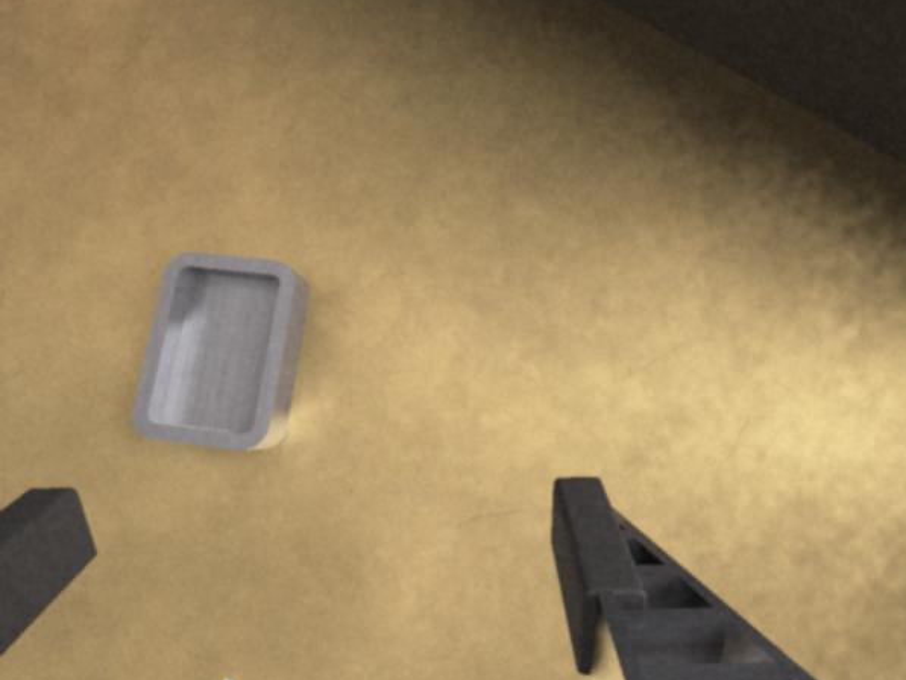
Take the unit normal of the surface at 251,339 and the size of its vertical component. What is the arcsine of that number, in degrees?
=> 90
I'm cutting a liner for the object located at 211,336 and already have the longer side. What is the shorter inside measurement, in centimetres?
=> 4.3
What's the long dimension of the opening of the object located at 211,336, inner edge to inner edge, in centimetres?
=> 6.4
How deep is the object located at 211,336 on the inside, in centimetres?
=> 1.0
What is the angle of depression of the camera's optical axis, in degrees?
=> 78
